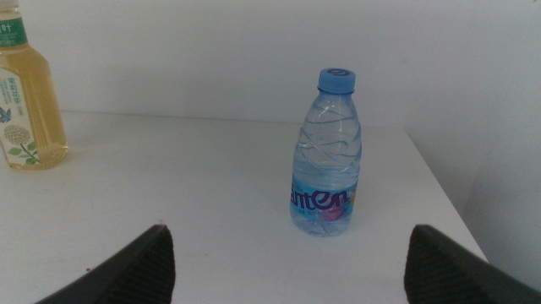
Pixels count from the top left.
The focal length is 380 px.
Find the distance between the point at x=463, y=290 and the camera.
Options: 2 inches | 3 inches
3 inches
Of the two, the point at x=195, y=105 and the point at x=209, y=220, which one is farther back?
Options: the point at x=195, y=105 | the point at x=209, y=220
the point at x=195, y=105
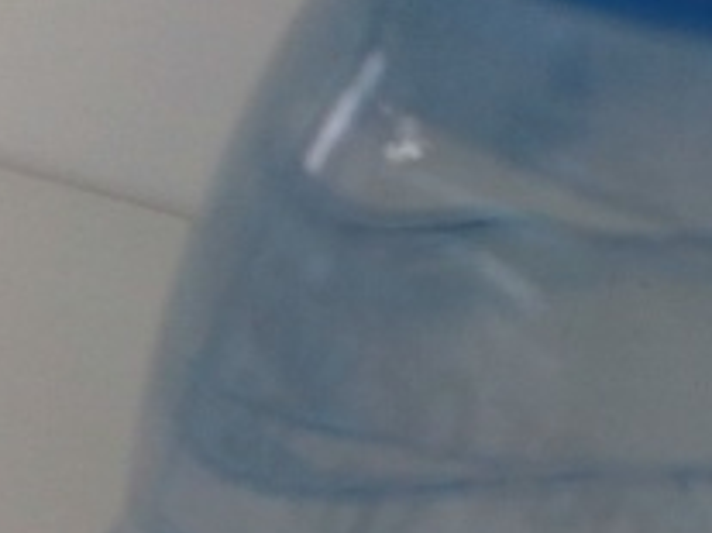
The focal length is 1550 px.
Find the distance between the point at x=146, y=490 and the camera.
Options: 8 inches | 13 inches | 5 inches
13 inches
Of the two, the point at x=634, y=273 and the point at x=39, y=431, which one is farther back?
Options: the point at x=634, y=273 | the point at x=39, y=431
the point at x=634, y=273
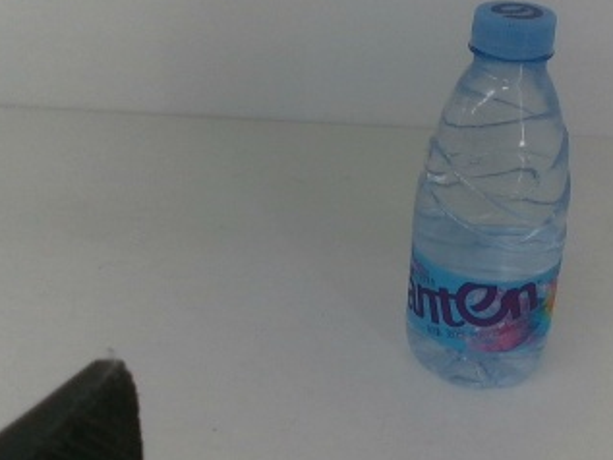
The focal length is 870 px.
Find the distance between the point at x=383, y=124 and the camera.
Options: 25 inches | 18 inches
25 inches
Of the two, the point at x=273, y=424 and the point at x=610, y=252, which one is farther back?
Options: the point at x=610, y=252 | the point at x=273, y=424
the point at x=610, y=252
